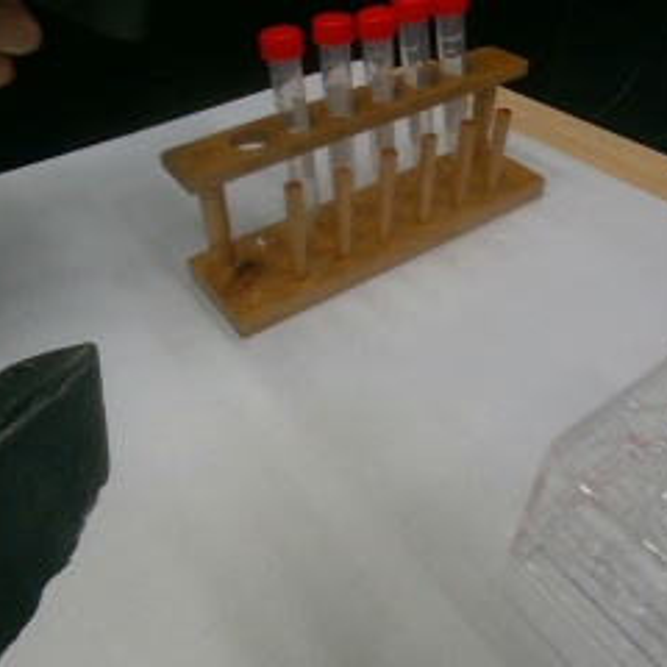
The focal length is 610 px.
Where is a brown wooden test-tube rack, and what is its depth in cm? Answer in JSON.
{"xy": [268, 270], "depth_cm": 34.7}
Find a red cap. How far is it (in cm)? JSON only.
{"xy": [279, 40], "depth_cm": 29.7}
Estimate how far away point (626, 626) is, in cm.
21.9
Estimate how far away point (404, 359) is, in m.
0.318
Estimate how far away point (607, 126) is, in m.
1.480
